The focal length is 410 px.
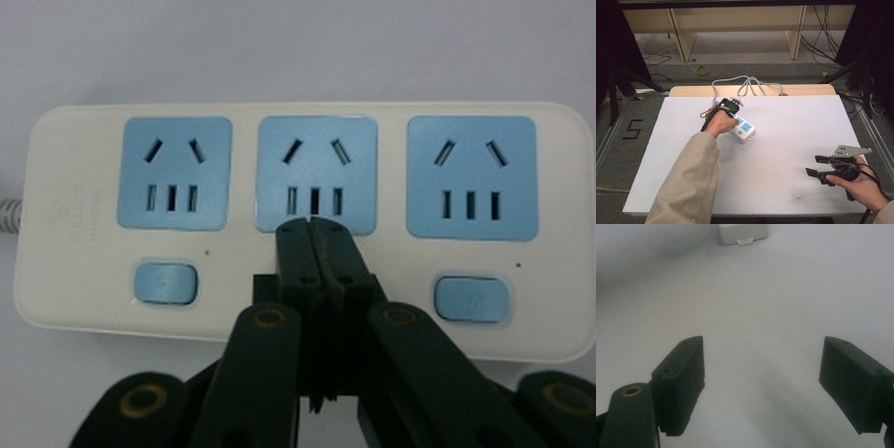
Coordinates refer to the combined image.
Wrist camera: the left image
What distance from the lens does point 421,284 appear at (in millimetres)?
111

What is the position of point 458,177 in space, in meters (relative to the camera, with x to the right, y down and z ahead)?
(0.044, -0.013, 0.113)

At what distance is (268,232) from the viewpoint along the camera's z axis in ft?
0.377

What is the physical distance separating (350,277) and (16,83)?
0.549 feet

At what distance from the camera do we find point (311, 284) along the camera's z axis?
76 mm

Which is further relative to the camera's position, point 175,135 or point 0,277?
point 0,277

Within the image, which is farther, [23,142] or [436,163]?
[23,142]

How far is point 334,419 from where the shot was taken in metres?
0.131

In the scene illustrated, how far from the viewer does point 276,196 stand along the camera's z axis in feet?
0.380

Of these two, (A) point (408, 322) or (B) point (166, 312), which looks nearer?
(A) point (408, 322)

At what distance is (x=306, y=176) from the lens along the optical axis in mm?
116

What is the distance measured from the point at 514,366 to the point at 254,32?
0.484 ft

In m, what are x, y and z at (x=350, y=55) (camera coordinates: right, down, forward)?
(0.020, -0.064, 0.154)

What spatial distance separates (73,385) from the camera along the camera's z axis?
0.469ft

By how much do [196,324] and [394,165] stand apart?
71 millimetres

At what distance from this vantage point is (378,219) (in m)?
0.113

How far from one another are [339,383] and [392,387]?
0.059ft

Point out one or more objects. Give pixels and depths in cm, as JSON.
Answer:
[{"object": "white power strip", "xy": [310, 140], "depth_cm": 11.7}]
